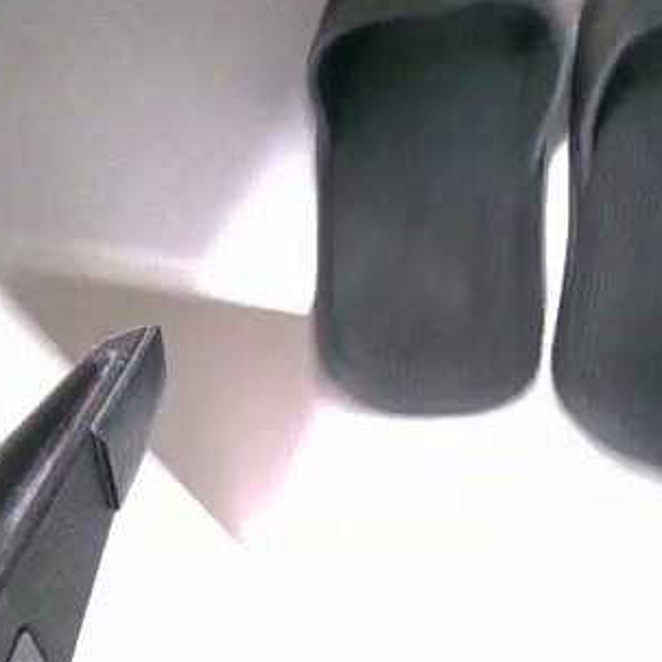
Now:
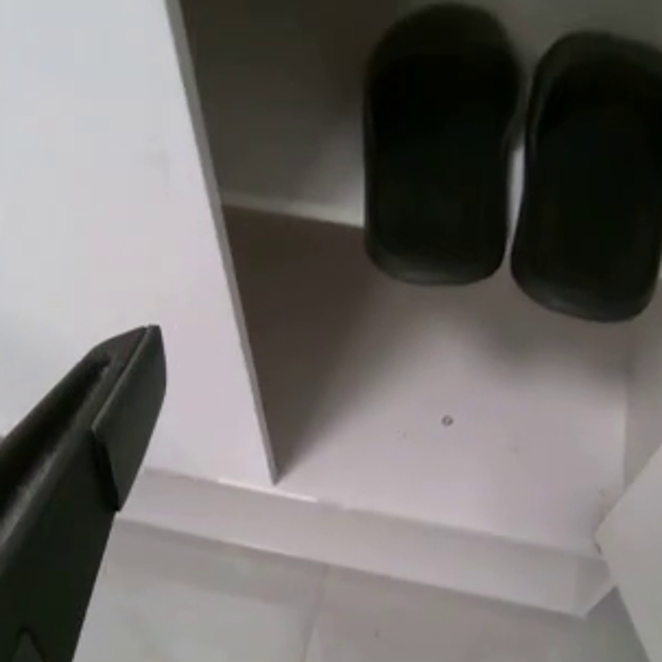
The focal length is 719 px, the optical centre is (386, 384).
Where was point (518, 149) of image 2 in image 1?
[559, 153]
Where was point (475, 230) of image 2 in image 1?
[489, 315]
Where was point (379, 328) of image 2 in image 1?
hidden
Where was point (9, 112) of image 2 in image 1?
out of view
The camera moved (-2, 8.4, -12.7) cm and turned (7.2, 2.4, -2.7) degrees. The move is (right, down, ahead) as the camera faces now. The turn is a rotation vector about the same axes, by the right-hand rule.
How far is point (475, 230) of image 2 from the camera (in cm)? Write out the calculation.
Same point in image 1: (489, 315)
Lens distortion: small
With the camera's turn undone = (489, 315) rotated by (-7.2, -2.4, 2.7) degrees = (459, 410)
Disparity in y = 410 − 230 = 180 px
Pixels from centre = 410 − 384 = 26 px
Depth = (focal length × move down − pixels from centre × move ahead) ÷ disparity = (719 × 8.4 − 26 × (-12.7)) ÷ 180 = (6039.6 − (-330.2)) ÷ 180 = 6369.8 ÷ 180 = 35.4 cm
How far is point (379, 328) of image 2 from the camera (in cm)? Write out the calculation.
Same point in image 1: hidden, so can't triangulate
Depth ≈ 59.1 cm
